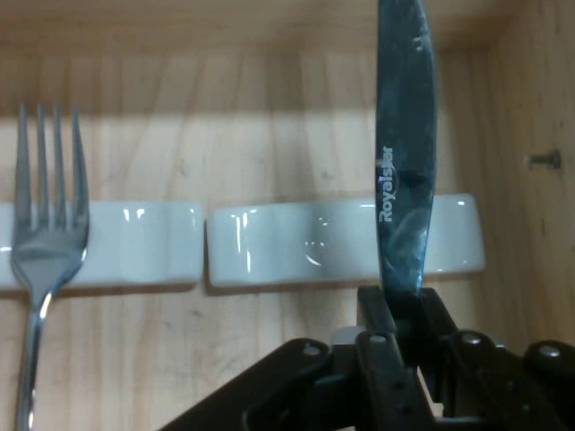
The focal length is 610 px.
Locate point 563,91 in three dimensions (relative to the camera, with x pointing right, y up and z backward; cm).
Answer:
(10.3, 4.6, -22.7)

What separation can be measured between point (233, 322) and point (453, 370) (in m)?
0.13

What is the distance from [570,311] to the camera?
0.23 metres

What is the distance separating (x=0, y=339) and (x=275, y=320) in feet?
0.35

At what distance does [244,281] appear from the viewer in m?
0.25

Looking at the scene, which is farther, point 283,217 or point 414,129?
point 283,217

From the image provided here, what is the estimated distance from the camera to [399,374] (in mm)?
116

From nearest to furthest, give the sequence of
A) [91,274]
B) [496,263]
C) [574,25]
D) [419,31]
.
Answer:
[419,31]
[574,25]
[91,274]
[496,263]

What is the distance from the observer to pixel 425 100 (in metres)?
0.17

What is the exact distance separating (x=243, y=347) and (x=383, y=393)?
0.14m

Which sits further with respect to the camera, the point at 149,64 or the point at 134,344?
the point at 149,64

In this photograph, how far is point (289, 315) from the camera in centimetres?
25.3

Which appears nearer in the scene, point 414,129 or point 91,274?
point 414,129

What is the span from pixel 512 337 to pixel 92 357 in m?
0.17

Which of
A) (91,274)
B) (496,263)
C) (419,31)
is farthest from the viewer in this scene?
(496,263)

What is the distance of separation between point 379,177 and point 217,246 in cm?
9.6

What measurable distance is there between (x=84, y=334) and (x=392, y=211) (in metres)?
0.14

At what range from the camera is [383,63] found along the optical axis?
0.17 meters

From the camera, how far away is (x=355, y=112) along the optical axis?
0.28 meters

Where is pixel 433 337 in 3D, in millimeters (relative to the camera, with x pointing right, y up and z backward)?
(35, -29, -147)

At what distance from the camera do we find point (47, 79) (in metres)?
0.27

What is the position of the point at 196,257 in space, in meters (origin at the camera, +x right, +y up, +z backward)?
(-0.037, -0.017, -0.248)

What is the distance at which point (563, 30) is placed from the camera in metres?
0.23
